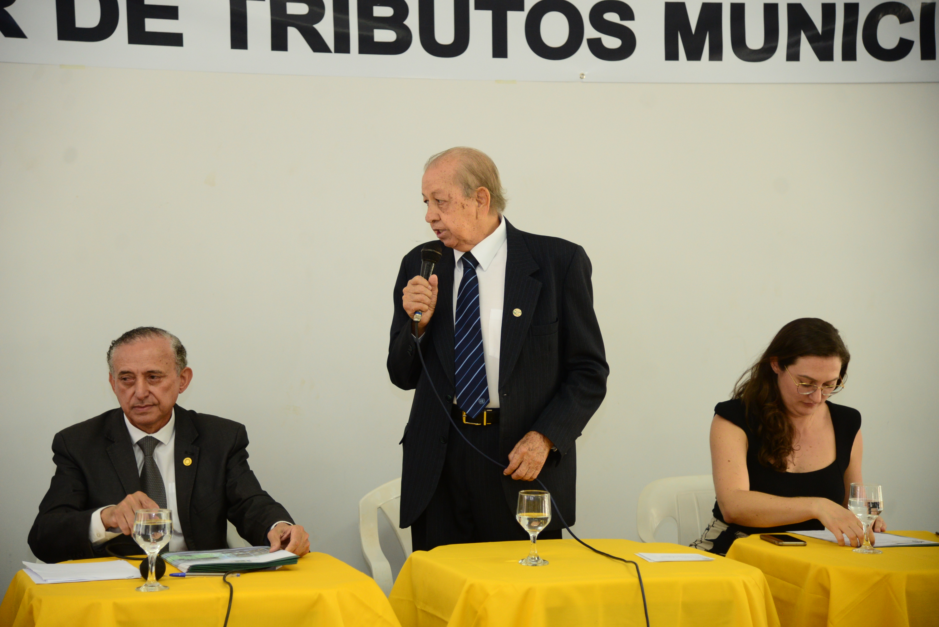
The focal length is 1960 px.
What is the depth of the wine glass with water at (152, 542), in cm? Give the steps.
Opposite edges: (152, 508), (152, 591)
Real size ≈ 17.1 cm
Size in the image = 591 - 508 = 83 px
Distance = focal length × real size / size in the image = 1960 × 17.1 / 83 = 403.8 cm
